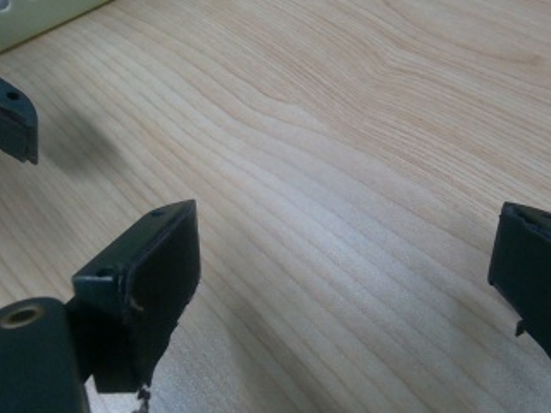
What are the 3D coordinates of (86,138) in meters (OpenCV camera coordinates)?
(-0.080, -0.029, 0.167)

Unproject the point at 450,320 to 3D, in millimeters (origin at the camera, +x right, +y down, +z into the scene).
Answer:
(51, 33, 104)

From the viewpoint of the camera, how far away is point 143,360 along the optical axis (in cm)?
6.6

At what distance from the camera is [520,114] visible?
14.3 cm

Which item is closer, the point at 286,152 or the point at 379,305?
the point at 379,305

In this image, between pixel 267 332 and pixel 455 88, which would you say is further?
pixel 455 88

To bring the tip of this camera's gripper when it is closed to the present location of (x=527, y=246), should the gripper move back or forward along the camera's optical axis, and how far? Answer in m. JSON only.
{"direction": "back", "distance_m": 0.034}

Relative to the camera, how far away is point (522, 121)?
0.14 m

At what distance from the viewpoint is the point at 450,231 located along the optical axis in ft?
0.39

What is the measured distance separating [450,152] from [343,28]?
0.309 feet

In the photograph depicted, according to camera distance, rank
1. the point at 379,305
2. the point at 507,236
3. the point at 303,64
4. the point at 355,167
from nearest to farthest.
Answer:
the point at 507,236, the point at 379,305, the point at 355,167, the point at 303,64

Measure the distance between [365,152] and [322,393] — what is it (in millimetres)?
87

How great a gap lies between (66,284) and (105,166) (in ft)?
0.17

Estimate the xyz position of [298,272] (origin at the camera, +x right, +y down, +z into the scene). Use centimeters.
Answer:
(0.8, 2.1, 11.9)

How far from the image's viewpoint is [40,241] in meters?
0.14

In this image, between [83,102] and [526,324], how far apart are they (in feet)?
0.63

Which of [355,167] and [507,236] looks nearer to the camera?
[507,236]

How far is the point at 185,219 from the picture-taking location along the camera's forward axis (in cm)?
7.8

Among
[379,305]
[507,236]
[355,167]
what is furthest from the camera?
[355,167]

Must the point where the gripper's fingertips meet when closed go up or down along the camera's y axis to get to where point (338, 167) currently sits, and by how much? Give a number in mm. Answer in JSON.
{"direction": "up", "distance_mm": 21}

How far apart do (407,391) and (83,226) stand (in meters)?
0.12

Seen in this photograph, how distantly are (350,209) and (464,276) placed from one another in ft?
0.14

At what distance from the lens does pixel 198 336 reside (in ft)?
0.37

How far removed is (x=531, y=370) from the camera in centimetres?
9.4

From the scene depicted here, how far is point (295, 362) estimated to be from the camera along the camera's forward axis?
10.4 cm

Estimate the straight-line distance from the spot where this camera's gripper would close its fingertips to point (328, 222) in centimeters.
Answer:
1.7

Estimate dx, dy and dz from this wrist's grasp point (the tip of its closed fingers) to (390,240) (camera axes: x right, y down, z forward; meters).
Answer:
(0.019, 0.005, 0.010)
